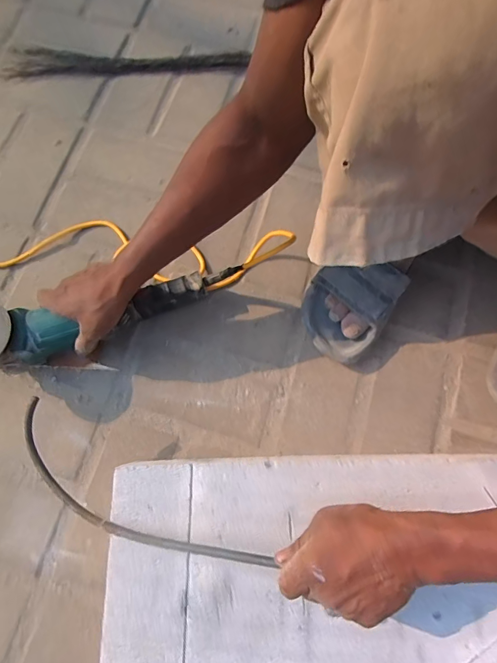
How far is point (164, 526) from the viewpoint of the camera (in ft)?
1.409

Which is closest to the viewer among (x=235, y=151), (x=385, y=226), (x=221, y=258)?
(x=385, y=226)

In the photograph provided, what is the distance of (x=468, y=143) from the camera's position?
6.36 inches

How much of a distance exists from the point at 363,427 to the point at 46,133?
66.0cm

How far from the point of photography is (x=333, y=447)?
51.8 cm

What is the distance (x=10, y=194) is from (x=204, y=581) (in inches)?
23.73

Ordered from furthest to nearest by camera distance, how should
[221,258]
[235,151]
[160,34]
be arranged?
[160,34] → [221,258] → [235,151]

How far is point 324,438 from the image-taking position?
0.520 meters

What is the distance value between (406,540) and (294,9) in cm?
38.6

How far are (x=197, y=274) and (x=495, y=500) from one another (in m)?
0.439

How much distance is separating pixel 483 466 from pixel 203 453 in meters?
0.327

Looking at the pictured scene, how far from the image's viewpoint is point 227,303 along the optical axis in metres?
0.562

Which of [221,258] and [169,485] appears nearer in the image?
[169,485]

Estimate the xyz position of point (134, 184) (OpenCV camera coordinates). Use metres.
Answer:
(-0.185, -0.238, 0.615)

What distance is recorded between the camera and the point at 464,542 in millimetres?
312

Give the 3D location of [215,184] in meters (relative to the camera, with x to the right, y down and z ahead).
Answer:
(-0.033, -0.146, 0.379)

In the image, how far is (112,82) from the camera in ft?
2.110

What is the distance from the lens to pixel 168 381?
538 millimetres

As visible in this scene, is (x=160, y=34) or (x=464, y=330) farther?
(x=160, y=34)

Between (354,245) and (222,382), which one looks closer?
(354,245)

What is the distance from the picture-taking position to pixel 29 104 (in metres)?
0.635

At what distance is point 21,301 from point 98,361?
0.159 metres

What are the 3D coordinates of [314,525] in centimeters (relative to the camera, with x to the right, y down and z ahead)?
(6.1, 18.1, 37.5)
